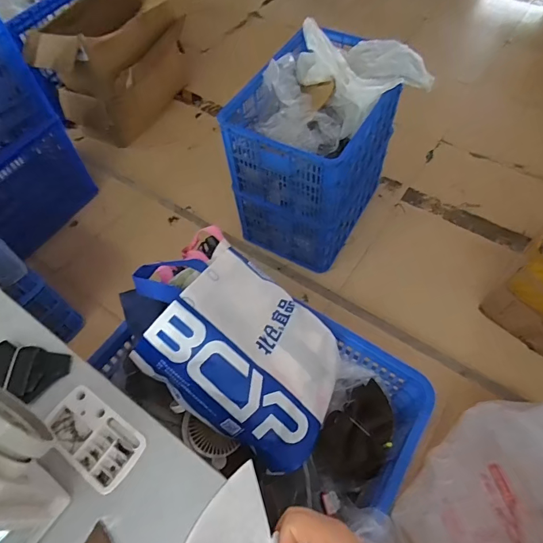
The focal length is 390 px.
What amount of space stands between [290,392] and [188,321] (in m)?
0.203

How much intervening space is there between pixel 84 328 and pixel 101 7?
147.3 centimetres

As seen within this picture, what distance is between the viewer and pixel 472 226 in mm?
1595

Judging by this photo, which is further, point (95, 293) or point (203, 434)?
point (95, 293)

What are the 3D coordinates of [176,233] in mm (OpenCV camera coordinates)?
(-402, -163, 1670)

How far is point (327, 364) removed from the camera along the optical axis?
28.33 inches

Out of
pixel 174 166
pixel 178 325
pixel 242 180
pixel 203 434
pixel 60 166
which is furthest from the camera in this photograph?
pixel 174 166

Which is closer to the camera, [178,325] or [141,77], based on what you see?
[178,325]

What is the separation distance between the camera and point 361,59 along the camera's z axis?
4.065 ft

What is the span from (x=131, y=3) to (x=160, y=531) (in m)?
2.099

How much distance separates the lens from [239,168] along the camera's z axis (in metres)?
1.278

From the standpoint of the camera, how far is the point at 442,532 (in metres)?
0.980

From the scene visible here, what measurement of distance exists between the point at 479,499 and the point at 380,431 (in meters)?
0.553

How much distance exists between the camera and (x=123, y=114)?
182.6 centimetres

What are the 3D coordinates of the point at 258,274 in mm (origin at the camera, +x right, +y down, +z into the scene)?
(-26, 6, 784)

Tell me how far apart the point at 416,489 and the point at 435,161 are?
1.345 meters

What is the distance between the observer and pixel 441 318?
161.3 cm

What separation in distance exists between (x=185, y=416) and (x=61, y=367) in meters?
0.249

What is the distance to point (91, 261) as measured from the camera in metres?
1.579

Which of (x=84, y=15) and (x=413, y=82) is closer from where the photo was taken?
(x=413, y=82)

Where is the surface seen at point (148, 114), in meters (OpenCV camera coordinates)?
(-0.623, -0.792, 1.977)

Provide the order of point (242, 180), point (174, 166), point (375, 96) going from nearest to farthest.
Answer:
point (375, 96)
point (242, 180)
point (174, 166)

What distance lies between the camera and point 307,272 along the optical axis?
1.532m
